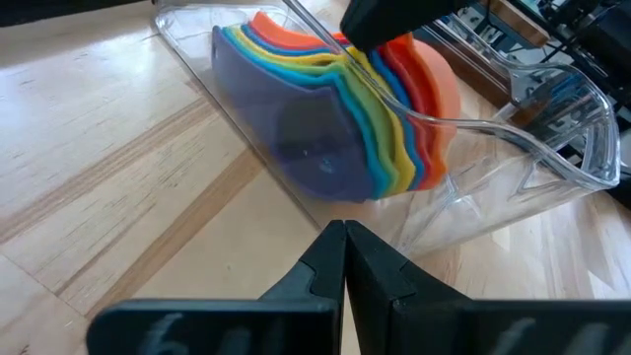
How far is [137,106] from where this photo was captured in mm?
165

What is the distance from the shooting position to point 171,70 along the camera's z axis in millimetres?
191

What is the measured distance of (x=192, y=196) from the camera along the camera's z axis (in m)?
0.150

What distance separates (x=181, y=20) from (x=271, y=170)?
0.134 metres

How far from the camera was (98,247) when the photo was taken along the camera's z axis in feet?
0.394

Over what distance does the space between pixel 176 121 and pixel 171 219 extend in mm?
60

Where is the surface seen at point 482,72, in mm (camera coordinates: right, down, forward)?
(215, -140, 413)

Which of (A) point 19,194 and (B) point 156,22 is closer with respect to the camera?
(A) point 19,194

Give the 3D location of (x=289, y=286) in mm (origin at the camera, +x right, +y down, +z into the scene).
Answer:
(-5, 21, 62)

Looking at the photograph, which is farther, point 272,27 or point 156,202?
point 272,27

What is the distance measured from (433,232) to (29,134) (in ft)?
0.717

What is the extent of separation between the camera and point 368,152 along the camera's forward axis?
0.459 ft

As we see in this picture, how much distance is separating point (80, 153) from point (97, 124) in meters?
0.018

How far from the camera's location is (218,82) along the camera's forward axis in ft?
0.633

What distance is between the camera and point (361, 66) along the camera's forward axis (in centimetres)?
13.2

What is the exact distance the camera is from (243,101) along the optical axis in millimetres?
180

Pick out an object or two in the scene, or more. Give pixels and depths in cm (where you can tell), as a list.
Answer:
- clear basket (552, 129)
- measuring cups (365, 109): 13.4 cm

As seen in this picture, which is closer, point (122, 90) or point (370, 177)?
point (370, 177)
